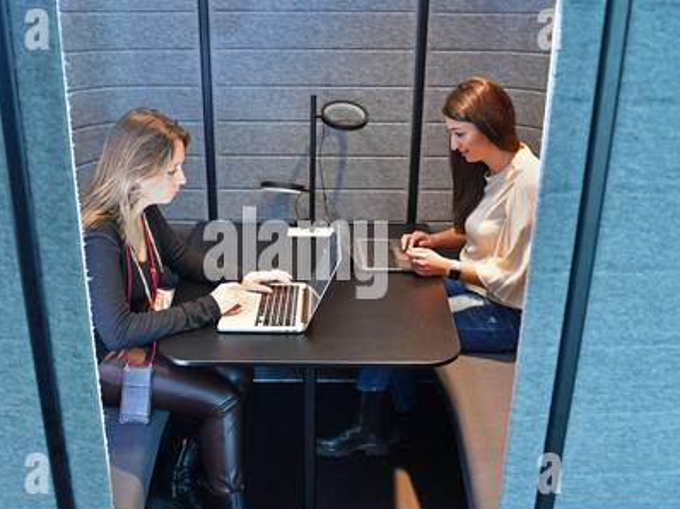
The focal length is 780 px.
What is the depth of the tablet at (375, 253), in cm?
219.9
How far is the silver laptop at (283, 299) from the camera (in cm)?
183.1
